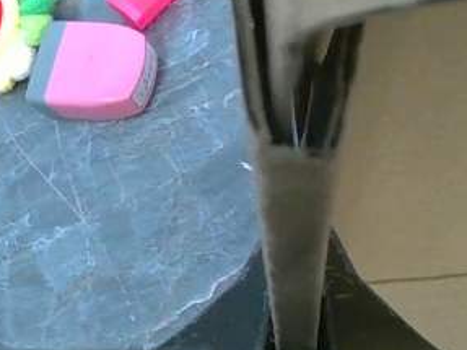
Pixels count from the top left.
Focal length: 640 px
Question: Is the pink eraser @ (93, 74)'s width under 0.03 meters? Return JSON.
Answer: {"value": false}

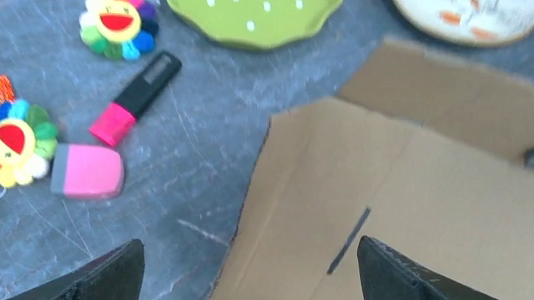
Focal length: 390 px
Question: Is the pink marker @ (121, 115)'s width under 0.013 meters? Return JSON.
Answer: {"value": false}

